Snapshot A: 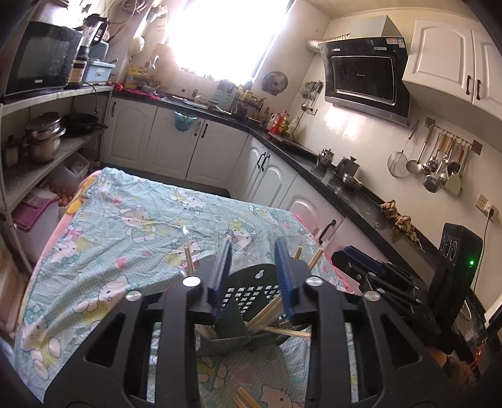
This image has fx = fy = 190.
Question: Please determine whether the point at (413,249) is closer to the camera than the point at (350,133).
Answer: Yes

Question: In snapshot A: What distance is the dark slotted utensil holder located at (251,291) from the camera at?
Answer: Somewhere near 26.1 centimetres.

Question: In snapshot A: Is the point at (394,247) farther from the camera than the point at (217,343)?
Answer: Yes

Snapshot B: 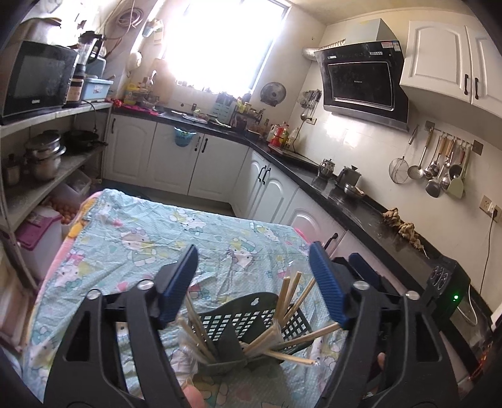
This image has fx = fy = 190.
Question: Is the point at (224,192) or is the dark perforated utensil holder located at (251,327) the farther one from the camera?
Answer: The point at (224,192) is further away.

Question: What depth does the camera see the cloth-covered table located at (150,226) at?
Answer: Roughly 48.3 centimetres.

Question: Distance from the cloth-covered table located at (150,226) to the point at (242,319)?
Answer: Estimated: 36.7 centimetres.

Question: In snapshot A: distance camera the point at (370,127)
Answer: Roughly 116.1 centimetres from the viewpoint.

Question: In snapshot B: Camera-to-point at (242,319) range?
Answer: About 24.9 centimetres from the camera.

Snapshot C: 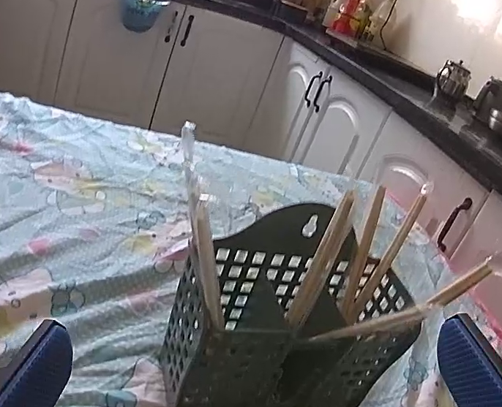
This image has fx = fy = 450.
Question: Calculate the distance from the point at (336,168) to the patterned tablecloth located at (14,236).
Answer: Roughly 99.2 centimetres in a straight line.

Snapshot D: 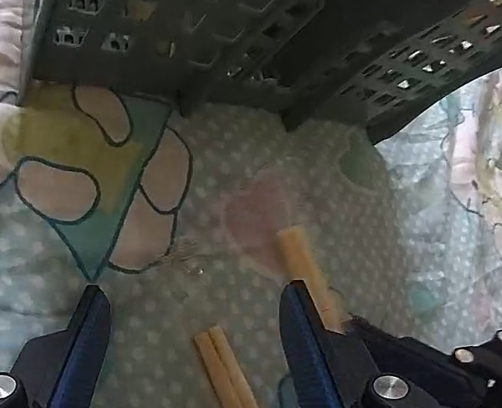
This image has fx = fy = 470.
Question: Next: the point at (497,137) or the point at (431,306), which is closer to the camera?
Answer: The point at (431,306), it seems.

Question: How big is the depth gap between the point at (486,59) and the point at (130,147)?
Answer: The point at (486,59) is 3.3 centimetres farther back.

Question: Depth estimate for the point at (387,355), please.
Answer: 15.4 centimetres.

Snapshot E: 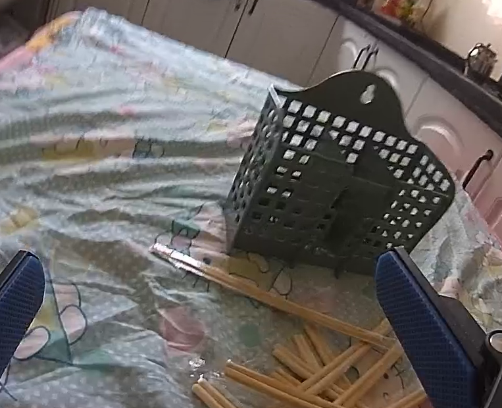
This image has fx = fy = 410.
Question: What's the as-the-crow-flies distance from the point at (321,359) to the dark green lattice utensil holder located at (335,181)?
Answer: My estimate is 13.2 centimetres.

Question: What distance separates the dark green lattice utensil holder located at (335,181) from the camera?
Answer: Its depth is about 30.2 centimetres.

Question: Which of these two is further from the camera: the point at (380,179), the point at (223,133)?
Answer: The point at (223,133) is further.

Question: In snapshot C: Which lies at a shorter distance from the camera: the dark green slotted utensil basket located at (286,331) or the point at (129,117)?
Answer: Closer: the dark green slotted utensil basket located at (286,331)

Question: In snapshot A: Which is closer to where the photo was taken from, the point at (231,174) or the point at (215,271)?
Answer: The point at (215,271) sits closer.

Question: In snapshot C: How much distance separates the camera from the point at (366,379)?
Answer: Looks like 35.2 centimetres.

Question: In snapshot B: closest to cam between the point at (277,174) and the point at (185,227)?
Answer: The point at (185,227) is in front.

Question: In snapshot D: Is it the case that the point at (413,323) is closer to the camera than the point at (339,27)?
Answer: No

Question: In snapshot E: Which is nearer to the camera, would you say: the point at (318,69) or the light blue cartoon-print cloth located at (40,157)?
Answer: the light blue cartoon-print cloth located at (40,157)

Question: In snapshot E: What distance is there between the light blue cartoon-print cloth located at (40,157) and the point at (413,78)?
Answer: Roughly 107.0 centimetres.

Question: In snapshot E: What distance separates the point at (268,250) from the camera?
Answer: Roughly 34.1 centimetres.

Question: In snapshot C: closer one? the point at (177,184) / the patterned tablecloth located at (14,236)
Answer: The patterned tablecloth located at (14,236) is the nearer one.

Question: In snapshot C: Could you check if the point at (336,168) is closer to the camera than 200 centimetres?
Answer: Yes

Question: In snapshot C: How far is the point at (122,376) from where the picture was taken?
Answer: 32.5 centimetres from the camera.

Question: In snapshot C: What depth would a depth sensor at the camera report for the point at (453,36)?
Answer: The camera is 160.2 centimetres from the point at (453,36).

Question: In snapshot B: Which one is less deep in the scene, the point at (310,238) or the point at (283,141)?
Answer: The point at (310,238) is nearer.

